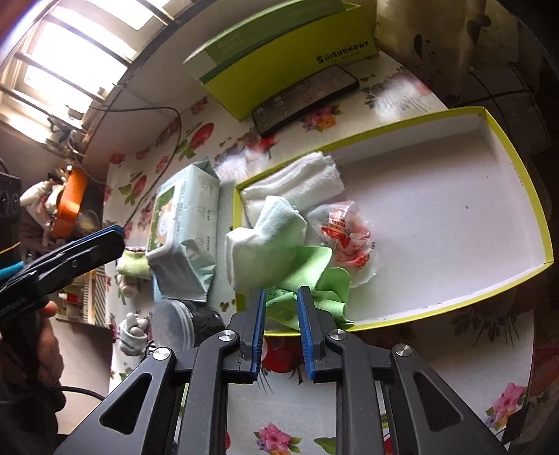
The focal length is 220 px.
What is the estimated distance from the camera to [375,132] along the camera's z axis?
0.527 ft

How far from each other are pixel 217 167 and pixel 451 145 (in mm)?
314

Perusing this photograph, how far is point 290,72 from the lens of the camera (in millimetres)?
257

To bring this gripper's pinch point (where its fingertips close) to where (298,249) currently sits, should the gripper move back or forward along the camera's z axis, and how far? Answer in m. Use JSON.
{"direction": "forward", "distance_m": 0.034}

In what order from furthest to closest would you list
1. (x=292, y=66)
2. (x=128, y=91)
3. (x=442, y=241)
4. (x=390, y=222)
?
(x=128, y=91), (x=292, y=66), (x=390, y=222), (x=442, y=241)

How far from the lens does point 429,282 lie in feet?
0.447

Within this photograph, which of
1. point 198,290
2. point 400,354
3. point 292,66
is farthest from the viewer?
point 292,66

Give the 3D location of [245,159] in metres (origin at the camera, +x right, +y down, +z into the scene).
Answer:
(-0.047, -0.110, 0.286)

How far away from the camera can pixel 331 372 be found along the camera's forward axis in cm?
6.6

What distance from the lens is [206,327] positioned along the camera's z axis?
213mm

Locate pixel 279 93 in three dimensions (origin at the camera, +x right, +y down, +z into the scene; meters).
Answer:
(0.001, -0.228, 0.285)

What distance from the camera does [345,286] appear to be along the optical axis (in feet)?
0.481

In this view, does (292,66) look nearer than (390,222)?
No

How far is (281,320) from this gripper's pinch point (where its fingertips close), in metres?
0.045

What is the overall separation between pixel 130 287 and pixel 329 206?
1.233 ft

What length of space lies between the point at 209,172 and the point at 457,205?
0.292 m

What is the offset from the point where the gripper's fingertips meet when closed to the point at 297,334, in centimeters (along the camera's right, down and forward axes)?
(1.3, 3.6, 2.2)

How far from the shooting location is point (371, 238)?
6.70 inches

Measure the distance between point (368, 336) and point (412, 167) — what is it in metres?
0.156

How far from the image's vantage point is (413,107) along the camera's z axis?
0.182m

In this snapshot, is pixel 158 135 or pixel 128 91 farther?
pixel 158 135

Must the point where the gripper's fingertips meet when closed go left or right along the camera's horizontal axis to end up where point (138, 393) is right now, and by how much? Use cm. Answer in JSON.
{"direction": "left", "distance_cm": 4.8}

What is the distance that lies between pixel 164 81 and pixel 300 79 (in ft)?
1.089

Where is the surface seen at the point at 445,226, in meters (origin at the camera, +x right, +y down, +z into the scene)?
(0.137, -0.009, 0.138)

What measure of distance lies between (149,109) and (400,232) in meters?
0.600

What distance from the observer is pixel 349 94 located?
231 mm

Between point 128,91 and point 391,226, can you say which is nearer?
point 391,226
